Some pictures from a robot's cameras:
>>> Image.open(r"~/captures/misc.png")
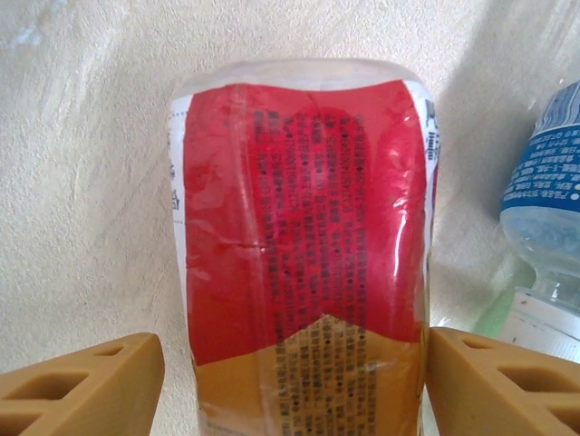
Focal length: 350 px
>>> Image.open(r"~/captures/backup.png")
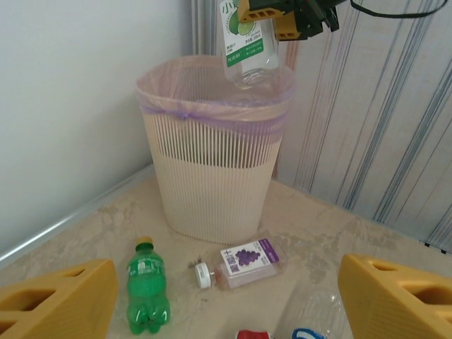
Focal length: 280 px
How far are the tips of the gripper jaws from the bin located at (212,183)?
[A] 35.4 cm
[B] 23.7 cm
A
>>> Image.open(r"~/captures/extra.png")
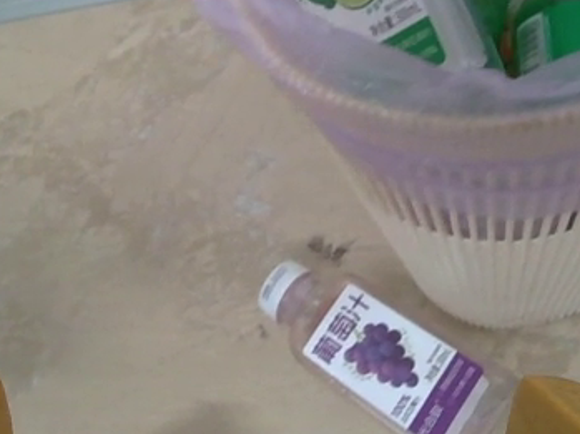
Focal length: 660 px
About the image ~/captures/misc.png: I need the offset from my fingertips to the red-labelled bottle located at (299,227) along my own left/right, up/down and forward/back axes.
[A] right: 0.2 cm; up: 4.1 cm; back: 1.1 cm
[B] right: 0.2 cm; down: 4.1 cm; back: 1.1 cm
A
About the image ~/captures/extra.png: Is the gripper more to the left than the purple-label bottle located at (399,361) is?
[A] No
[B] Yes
B
